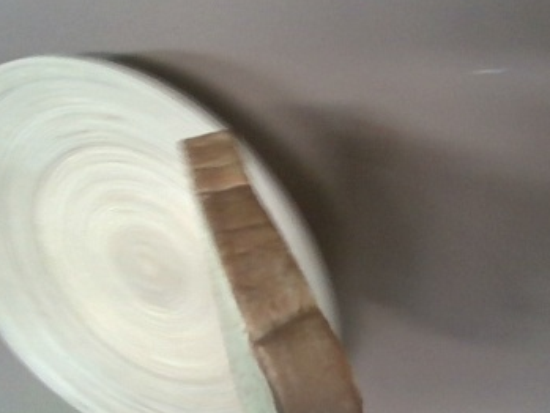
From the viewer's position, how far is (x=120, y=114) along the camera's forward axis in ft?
1.209

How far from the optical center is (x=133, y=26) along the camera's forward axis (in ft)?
1.236

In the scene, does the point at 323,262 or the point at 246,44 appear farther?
the point at 323,262

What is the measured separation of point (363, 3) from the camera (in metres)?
0.305

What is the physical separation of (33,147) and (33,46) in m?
0.063

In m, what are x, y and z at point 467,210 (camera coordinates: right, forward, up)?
(0.103, 0.320, -0.002)

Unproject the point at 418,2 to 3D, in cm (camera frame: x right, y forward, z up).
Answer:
(6.8, 29.2, 9.6)

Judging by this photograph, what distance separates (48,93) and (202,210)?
9.43 inches

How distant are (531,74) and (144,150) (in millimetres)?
224

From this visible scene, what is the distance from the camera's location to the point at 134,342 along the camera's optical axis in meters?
0.474

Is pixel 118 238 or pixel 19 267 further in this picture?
pixel 19 267

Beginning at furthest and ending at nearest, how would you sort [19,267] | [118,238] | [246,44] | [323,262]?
[19,267], [118,238], [323,262], [246,44]

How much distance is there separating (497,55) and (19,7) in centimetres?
29.4

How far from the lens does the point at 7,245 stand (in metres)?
0.473

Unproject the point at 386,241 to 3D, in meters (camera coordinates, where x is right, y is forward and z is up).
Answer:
(0.065, 0.352, -0.021)

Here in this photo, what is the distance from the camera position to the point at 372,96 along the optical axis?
0.321m

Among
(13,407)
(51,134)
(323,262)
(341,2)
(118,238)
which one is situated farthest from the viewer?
(13,407)

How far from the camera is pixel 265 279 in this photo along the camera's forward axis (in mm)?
146

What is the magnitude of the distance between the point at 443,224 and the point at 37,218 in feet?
0.949

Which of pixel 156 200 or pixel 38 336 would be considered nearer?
pixel 156 200

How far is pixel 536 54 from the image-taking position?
27.4 centimetres

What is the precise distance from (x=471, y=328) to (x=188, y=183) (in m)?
0.191

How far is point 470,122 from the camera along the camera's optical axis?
30.1 centimetres
